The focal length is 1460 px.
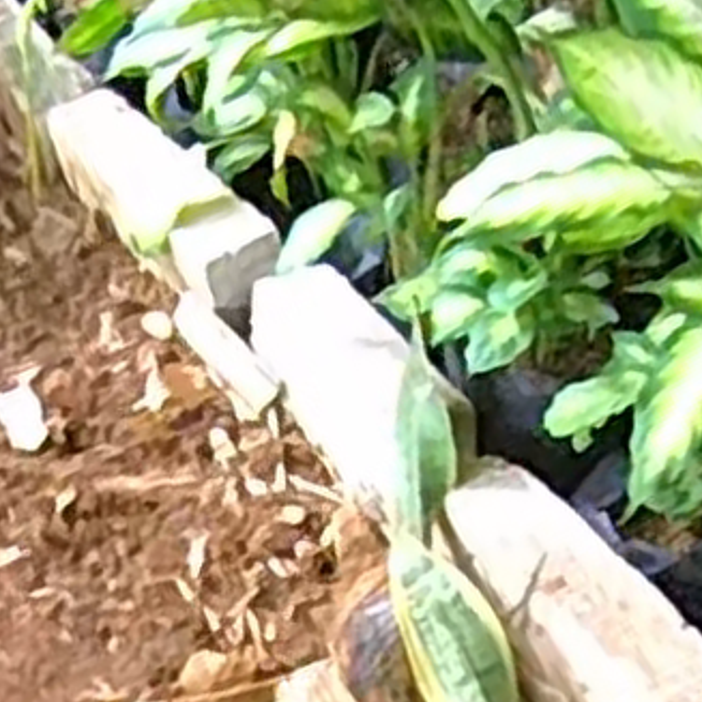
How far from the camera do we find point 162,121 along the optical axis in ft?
4.921

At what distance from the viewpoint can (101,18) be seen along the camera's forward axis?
58.28 inches

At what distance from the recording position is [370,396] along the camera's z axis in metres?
1.230

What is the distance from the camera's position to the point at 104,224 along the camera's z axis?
156.0 cm

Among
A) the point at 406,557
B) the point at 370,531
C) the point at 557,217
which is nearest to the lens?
the point at 557,217

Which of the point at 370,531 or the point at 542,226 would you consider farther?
the point at 370,531

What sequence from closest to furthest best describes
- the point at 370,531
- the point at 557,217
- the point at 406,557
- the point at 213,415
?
the point at 557,217, the point at 406,557, the point at 370,531, the point at 213,415

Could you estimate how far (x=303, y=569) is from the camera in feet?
3.804

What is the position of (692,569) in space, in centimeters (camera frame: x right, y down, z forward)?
(25.0, 16.0, 106.7)

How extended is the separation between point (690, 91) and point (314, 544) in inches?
18.69

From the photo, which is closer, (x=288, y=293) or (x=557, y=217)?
(x=557, y=217)

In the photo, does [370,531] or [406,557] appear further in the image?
[370,531]

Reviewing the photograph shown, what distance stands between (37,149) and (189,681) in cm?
76.8

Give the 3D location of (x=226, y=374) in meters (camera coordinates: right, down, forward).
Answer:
(-0.114, 0.021, 1.339)

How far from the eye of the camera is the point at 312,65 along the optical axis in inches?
52.58

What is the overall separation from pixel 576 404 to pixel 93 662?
0.418m

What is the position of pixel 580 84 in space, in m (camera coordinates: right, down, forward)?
(0.144, -0.166, 0.905)

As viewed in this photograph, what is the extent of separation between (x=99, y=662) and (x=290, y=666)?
14.8 cm

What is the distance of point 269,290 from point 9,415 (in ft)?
0.912

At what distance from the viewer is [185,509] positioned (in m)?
1.239

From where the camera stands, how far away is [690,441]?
2.790ft

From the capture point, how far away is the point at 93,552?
122.0 cm

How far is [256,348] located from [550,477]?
0.312 m
